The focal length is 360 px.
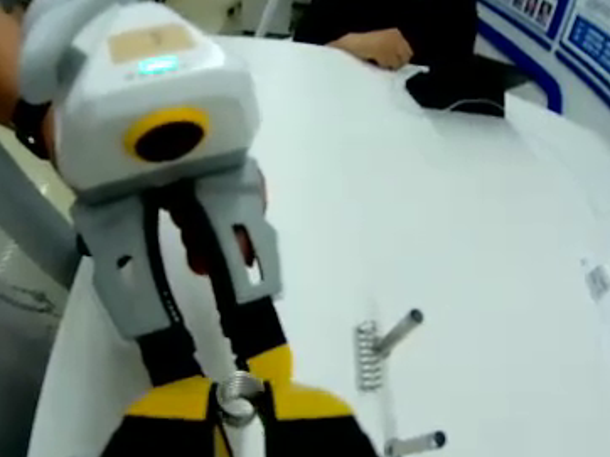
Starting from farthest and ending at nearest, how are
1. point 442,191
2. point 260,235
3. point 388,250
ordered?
point 442,191, point 388,250, point 260,235

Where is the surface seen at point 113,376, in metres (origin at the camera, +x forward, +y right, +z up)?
(0.201, -0.126, -0.104)

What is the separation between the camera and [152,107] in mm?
86

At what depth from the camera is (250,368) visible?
13.7 cm

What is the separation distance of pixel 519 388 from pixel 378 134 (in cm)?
34.6

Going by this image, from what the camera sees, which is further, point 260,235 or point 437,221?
point 437,221

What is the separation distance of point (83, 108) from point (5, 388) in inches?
10.61

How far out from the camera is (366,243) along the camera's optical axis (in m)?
0.326

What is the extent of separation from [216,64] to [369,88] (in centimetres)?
50.3

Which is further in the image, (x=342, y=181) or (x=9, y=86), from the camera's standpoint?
(x=342, y=181)

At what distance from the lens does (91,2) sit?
83 millimetres

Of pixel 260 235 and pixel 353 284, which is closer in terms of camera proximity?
pixel 260 235

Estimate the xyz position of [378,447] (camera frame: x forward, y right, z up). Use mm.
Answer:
(210, 57, -151)

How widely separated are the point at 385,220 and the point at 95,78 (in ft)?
1.006

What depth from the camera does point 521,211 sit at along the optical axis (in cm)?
41.7

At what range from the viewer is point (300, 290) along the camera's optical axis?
11.00 inches

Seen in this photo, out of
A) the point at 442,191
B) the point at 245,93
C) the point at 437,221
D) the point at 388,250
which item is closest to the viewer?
the point at 245,93

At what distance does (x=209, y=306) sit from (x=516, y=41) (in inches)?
131.91

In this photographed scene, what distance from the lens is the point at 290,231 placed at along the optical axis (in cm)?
31.7

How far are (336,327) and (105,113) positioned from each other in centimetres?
22.7

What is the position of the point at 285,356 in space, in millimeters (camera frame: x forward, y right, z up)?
(144, -7, -54)

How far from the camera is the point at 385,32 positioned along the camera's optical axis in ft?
1.931

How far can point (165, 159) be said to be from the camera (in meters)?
0.110
